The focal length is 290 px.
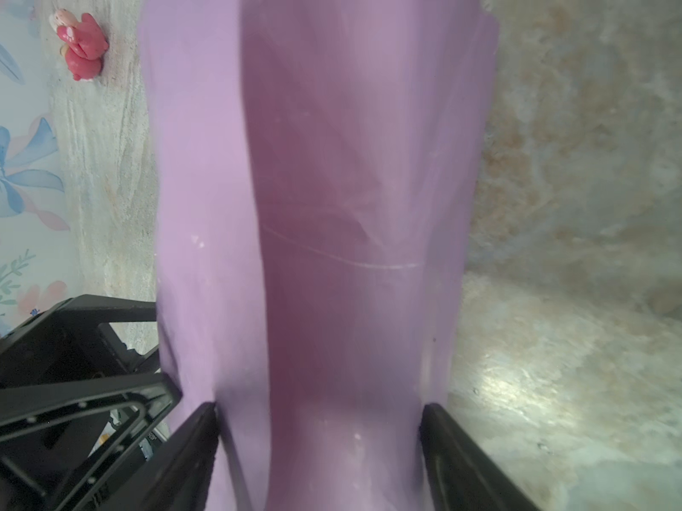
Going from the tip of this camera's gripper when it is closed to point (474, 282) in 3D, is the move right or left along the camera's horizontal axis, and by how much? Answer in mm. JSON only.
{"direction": "right", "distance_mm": 72}

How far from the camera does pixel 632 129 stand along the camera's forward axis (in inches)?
4.28

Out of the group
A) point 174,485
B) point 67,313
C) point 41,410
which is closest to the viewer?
point 174,485

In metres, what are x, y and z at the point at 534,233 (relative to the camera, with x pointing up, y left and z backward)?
(0.009, -0.082, -0.128)

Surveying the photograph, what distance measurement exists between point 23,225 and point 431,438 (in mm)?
709

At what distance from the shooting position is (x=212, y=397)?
0.294ft

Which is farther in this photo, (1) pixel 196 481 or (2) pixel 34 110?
(2) pixel 34 110

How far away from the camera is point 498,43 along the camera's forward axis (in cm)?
12.3

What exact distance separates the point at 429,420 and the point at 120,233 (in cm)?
41.8

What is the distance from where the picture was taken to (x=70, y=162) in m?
0.416

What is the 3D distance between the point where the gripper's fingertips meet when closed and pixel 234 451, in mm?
26

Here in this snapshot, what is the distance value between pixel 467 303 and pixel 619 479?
0.280ft

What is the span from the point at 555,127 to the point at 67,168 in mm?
614

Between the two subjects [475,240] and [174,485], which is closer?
[174,485]

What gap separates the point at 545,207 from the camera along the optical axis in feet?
0.409

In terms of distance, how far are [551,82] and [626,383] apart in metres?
0.114

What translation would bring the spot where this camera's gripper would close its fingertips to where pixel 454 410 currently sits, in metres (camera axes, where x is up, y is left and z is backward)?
(-0.028, -0.068, -0.065)

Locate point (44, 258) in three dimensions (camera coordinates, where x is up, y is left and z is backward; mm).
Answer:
(-5, 555, -496)

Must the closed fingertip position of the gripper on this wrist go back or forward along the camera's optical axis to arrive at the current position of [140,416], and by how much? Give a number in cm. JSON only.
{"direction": "forward", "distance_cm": 2.2}

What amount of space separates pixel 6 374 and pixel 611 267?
0.861 ft

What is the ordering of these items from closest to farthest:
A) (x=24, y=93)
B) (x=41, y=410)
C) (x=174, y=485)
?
(x=174, y=485), (x=41, y=410), (x=24, y=93)

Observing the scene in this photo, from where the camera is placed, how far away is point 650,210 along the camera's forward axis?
11.0 cm

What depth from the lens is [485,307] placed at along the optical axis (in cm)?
14.3

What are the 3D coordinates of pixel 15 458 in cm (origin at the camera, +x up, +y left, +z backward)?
(-7.8, 13.3, -10.6)

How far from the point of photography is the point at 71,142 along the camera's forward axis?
399 mm

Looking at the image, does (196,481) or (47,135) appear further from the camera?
(47,135)

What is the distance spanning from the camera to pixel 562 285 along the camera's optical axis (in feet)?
0.414
